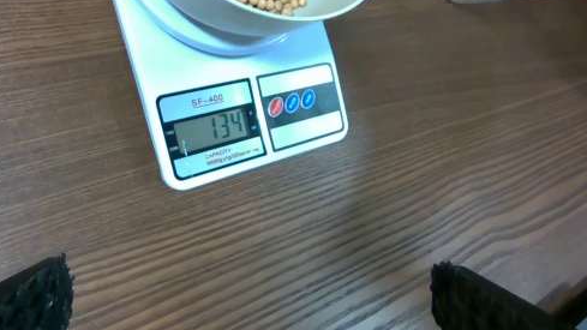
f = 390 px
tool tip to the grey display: 17.3cm
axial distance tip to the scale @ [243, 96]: 18.6cm
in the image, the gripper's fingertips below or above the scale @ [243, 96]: below
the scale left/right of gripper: left
